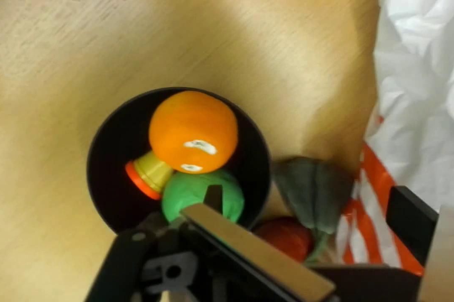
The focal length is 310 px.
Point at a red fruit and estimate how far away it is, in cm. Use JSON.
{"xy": [286, 236], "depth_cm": 33.1}
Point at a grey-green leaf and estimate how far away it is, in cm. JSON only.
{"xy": [314, 189], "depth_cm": 34.6}
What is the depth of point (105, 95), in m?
0.331
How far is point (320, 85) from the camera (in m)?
0.344
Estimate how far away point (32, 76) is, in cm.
32.1
